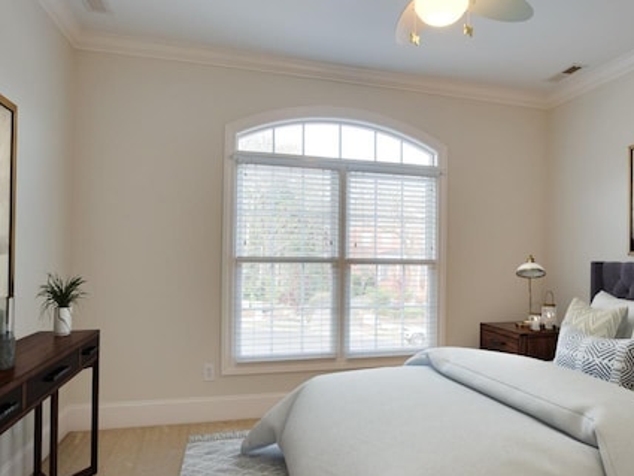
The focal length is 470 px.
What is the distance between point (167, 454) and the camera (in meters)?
3.02

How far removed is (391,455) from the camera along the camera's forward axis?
157 cm

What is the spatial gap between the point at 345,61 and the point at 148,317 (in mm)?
2484

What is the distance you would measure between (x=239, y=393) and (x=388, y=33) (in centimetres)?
288

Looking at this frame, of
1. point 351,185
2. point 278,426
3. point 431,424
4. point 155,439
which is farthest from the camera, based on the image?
point 351,185

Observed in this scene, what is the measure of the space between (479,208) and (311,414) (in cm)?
273

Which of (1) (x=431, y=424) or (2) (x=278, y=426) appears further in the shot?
(2) (x=278, y=426)

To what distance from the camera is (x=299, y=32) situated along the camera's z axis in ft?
11.1

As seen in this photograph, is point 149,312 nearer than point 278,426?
No

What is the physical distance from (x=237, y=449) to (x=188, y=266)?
1.39 m

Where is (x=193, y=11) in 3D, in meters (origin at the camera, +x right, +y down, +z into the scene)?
(-0.78, -1.44, 3.18)

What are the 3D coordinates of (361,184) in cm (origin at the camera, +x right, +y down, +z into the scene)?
(39, -45, 398)

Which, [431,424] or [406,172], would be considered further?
[406,172]

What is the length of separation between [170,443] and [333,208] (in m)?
2.09

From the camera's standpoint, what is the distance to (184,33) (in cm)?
350

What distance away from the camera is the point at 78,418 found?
11.4ft

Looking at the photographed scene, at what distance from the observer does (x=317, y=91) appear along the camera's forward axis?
3956 mm

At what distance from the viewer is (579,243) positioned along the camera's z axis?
396cm

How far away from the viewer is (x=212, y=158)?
12.3 ft

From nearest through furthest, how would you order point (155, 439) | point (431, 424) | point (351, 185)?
point (431, 424)
point (155, 439)
point (351, 185)

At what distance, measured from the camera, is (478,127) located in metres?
4.29

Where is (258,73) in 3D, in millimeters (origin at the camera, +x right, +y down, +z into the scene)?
(-444, -1289, 3860)

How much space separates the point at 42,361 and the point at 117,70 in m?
2.36
